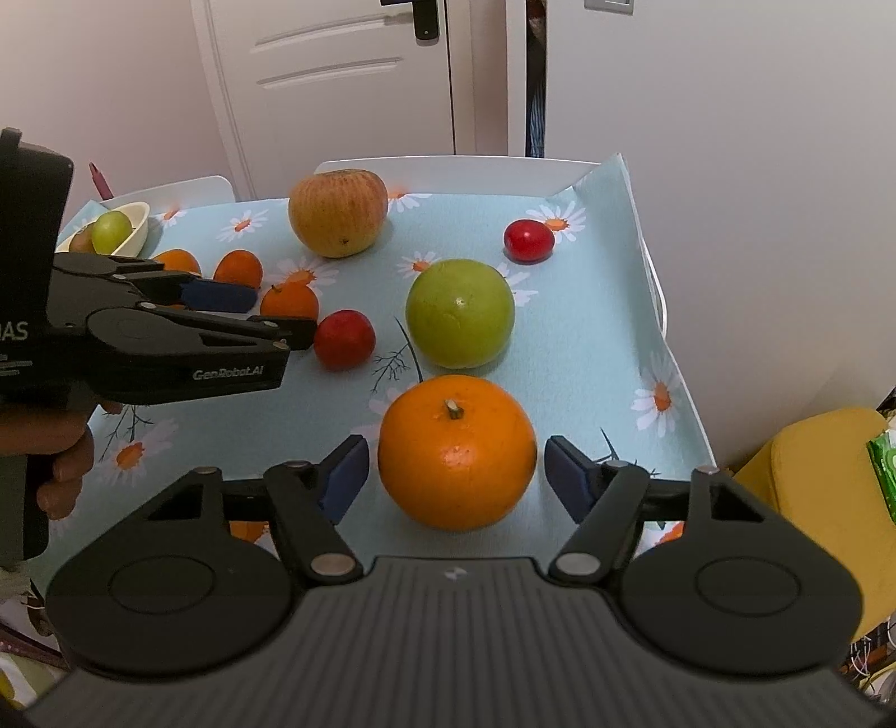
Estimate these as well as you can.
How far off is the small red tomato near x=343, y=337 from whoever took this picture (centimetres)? I'd estimate 21.1 centimetres.
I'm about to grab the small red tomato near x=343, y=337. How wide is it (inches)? Roughly 1.3 inches.
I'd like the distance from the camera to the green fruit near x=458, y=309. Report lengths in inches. 7.5 inches from the camera.
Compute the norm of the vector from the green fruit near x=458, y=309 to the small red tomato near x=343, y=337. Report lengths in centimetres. ~6.4 centimetres
